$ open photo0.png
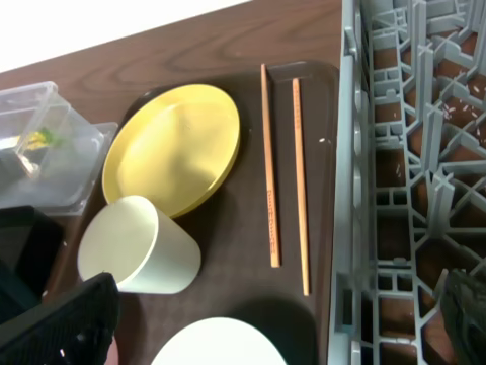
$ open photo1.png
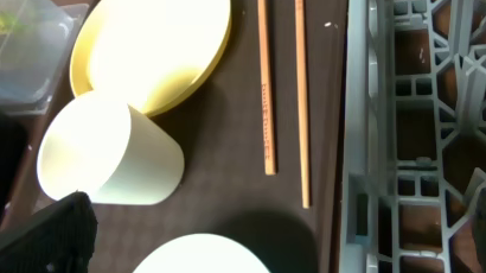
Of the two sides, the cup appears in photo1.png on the left.
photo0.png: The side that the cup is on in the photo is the left.
